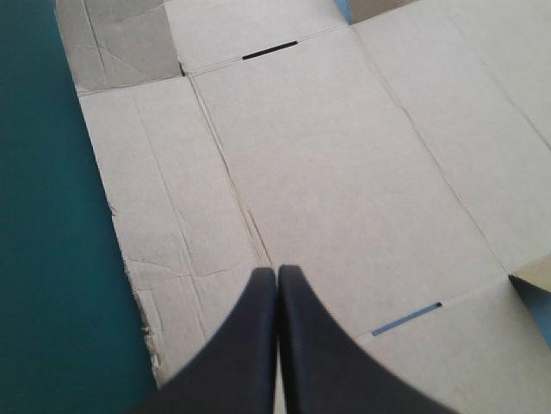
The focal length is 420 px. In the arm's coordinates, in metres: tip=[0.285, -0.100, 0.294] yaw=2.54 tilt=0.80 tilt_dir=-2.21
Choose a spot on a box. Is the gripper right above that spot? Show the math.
Box: at (345, 173)
Spot straight below the gripper: (264, 354)
Gap right in the picture ≈ 0.075 m
Gap up in the picture ≈ 0.146 m
Picture right, in the arm's axes = (cos(yaw), sin(yaw)) = (cos(2.54), sin(2.54)) = (-0.824, 0.566)
Picture up, in the arm's axes = (-sin(yaw), cos(yaw)) = (-0.566, -0.824)
Move = gap right * picture right + gap up * picture up = 0.075 * (-0.824, 0.566) + 0.146 * (-0.566, -0.824) = (-0.144, -0.078) m
Target = tip + move = (0.285, -0.100) + (-0.144, -0.078) = (0.141, -0.178) m
Distance to move = sqrt((-0.144)^2 + (-0.078)^2) = 0.164 m
Lined up (within 0.02 m)? 0.164 >= 0.02, so no
